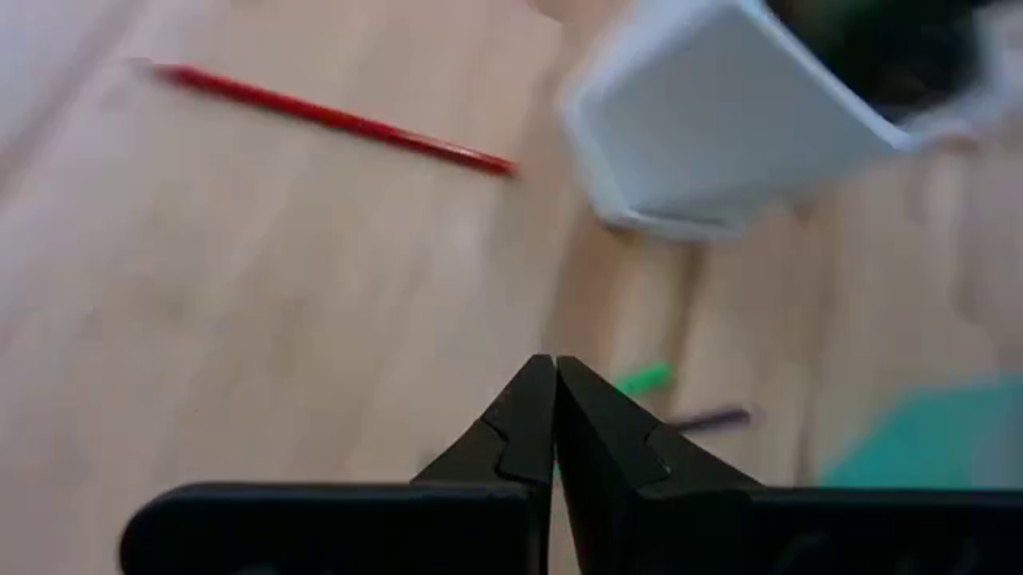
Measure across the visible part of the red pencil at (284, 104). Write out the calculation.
Real span ~ 16.9 cm
Endpoints: (150, 65), (514, 171)
Apparent span = sqrt((514 - 150)**2 + (171 - 65)**2) = 379 px
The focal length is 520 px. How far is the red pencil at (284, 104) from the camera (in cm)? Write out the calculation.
Distance = focal length * real span / apparent span = 520 * 16.9 / 379 = 23.2 cm
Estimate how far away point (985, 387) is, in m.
0.371
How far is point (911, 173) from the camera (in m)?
0.392
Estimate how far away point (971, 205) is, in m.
0.410
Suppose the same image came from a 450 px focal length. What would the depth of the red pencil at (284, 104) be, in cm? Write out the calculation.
Distance = focal length * real span / apparent span = 450 * 16.9 / 379 = 20.1 cm
